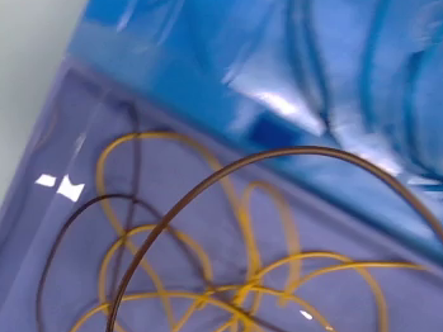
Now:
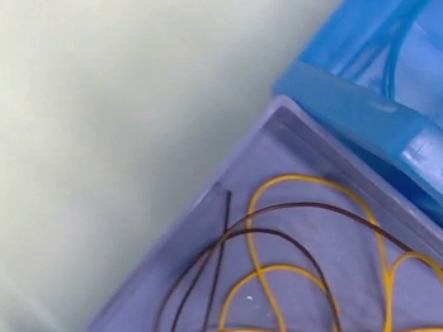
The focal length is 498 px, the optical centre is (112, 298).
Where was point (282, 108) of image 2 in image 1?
[71, 69]
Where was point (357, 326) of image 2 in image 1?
[233, 267]
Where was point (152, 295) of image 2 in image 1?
[30, 284]
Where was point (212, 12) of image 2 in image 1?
out of view
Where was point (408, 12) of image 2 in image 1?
out of view
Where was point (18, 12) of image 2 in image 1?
out of view
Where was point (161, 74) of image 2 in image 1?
out of view
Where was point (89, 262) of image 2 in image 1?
out of view
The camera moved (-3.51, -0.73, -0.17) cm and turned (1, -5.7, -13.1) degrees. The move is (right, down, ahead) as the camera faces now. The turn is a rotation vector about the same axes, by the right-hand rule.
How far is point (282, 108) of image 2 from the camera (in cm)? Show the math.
Same point in image 1: (71, 69)
Lens distortion: small
Without the rotation = (71, 69) rotated by (-1, 5.7, 13.1) degrees = (172, 81)
Shift in x = 172 − 282 = -110 px
Pixels from centre = 172 − 112 = 60 px
Depth = (focal length × move right − pixels from centre × move ahead) / shift = (498 × (-3.51) − 60 × (-0.17)) / (-110) = (-1747.98 − (-10.2)) / (-110) = -1737.78 / (-110) = 15.8 cm
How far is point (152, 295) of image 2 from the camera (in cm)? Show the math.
Same point in image 1: (30, 284)
Lens distortion: small
Without the rotation = (30, 284) rotated by (-1, 5.7, 13.1) degrees = (84, 280)
Shift in x = 84 − 152 = -68 px
Pixels from centre = 84 − 112 = -28 px
Depth = (focal length × move right − pixels from centre × move ahead) / shift = (498 × (-3.51) − (-28) × (-0.17)) / (-68) = (-1747.98 − 4.76) / (-68) = -1752.74 / (-68) = 25.8 cm
